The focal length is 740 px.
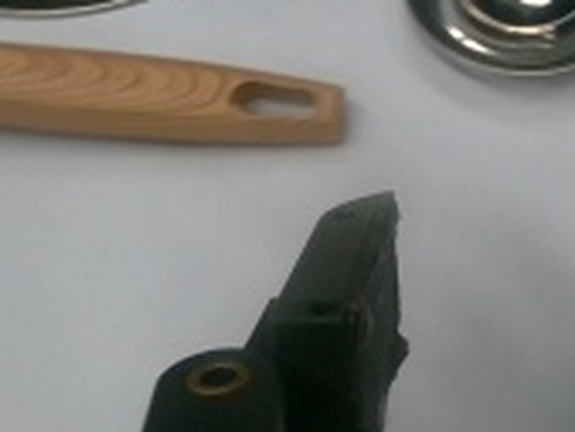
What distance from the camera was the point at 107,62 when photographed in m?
0.21

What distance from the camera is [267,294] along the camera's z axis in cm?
19.4

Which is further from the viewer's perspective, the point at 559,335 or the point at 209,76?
the point at 209,76

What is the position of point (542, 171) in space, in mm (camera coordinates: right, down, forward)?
(71, -12, 197)

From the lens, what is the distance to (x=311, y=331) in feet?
0.25

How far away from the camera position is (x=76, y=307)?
201 millimetres

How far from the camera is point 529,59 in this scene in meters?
0.20

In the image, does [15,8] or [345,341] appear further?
[15,8]

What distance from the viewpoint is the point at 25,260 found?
0.691ft

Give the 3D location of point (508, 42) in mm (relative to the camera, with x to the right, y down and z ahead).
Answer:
(64, -51, 209)

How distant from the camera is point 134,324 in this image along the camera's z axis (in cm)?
19.6

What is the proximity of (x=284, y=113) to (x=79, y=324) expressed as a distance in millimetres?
76

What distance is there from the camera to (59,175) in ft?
0.73

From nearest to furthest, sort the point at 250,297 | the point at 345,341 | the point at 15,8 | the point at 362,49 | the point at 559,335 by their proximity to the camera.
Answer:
the point at 345,341
the point at 559,335
the point at 250,297
the point at 362,49
the point at 15,8

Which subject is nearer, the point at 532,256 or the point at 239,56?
the point at 532,256

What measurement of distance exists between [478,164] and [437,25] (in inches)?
1.80

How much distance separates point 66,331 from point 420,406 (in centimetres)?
9.0

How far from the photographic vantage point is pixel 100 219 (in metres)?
0.21

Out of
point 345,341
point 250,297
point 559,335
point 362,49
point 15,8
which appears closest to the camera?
point 345,341

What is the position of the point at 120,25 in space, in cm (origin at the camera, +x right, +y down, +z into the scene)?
(-5.0, -5.9, 24.8)

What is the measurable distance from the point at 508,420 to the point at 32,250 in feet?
0.43

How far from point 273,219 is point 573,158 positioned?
0.09m
